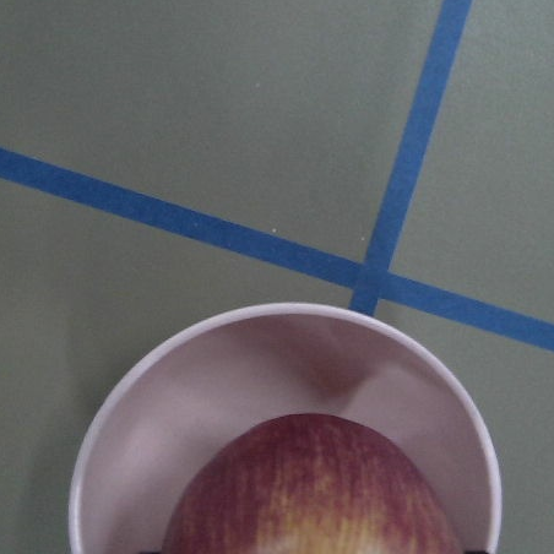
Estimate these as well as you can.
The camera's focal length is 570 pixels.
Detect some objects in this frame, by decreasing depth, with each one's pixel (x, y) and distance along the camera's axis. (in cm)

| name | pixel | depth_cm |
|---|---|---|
| pink bowl | [114, 527] | 17.1 |
| red apple | [294, 483] | 12.9 |

